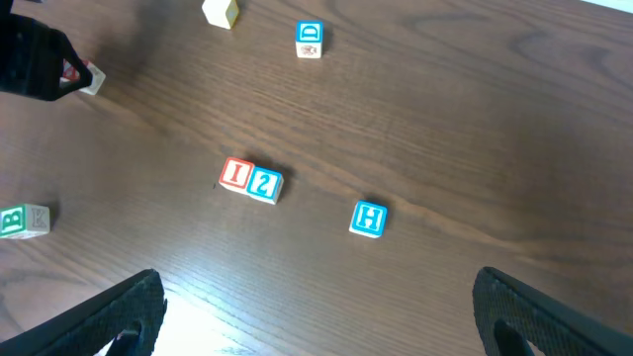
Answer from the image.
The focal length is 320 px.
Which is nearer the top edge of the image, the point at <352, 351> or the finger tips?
the finger tips

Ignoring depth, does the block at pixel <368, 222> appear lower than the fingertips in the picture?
no

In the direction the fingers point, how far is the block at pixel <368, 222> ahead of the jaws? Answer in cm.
~20.0 centimetres

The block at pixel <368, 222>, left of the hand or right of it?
right

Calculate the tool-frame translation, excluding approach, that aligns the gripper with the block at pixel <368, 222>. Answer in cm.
right 5.3 centimetres, down 10.3 centimetres

